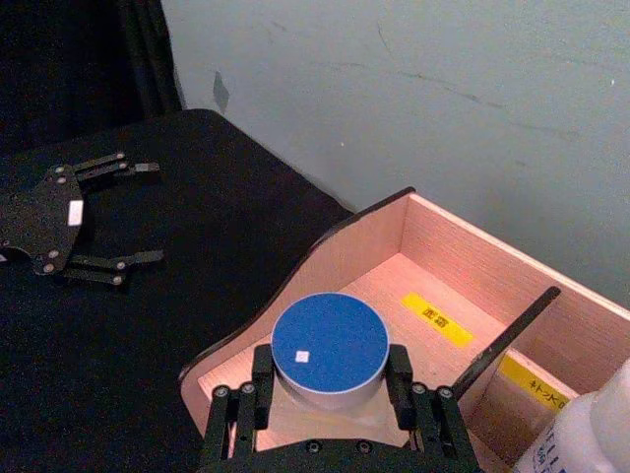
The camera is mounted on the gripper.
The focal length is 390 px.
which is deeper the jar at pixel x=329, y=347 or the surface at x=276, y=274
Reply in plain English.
Depth comparison of the jar at pixel x=329, y=347 and the surface at x=276, y=274: the farther is the surface at x=276, y=274.
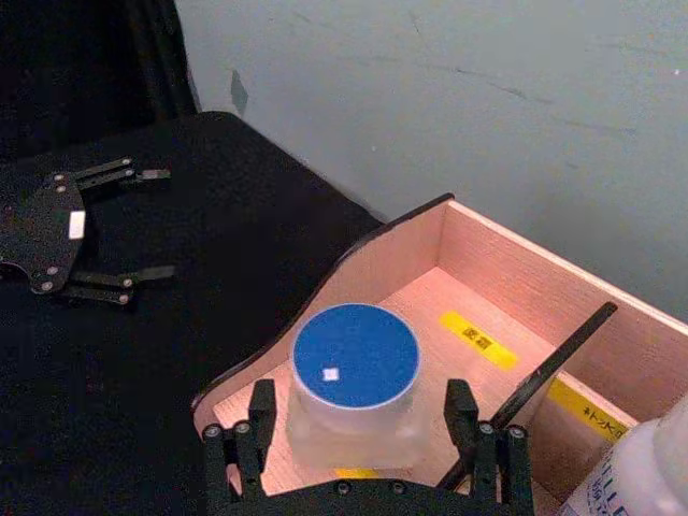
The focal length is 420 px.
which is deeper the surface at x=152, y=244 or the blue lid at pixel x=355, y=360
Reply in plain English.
Depth comparison of the surface at x=152, y=244 and the blue lid at pixel x=355, y=360: the farther is the surface at x=152, y=244.
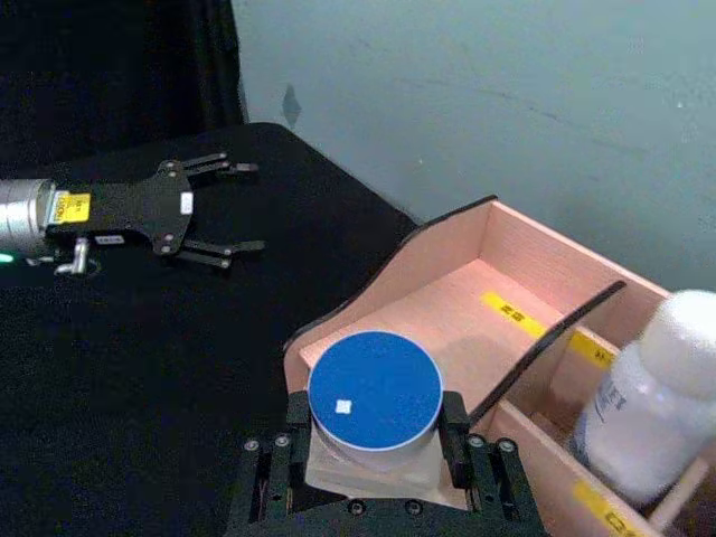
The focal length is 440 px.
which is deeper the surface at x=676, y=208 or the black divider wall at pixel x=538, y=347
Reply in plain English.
Depth comparison of the surface at x=676, y=208 and the black divider wall at pixel x=538, y=347: the farther is the surface at x=676, y=208.
